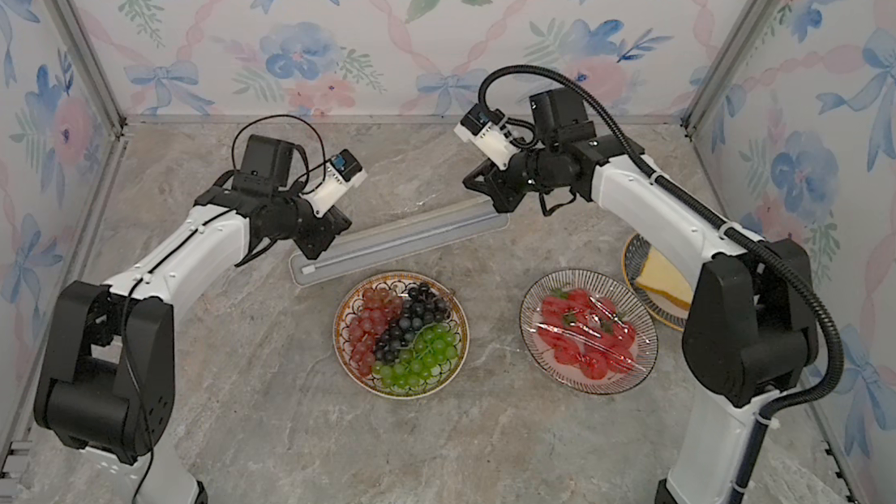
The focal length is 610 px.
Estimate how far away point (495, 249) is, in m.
1.047
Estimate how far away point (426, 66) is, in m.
1.177
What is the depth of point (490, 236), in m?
1.061
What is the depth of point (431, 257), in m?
1.034
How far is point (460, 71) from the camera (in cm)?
118.5
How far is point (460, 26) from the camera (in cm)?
110.3
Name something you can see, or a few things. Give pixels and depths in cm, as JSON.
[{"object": "round plate with grapes", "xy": [396, 329], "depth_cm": 90.1}, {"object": "mixed colour grapes", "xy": [394, 329], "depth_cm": 90.2}]
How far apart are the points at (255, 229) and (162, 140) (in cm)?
62.9
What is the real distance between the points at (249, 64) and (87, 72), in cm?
29.9
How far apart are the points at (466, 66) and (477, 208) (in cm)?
33.6
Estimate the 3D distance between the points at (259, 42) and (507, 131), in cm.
53.4
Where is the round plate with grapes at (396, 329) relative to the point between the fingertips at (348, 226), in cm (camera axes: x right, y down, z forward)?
7.3, 15.2, -1.4
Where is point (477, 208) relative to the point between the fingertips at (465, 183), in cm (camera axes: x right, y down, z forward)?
2.4, 4.0, 3.7
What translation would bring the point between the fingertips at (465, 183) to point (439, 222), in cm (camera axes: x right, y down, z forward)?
-3.8, 6.3, 3.0
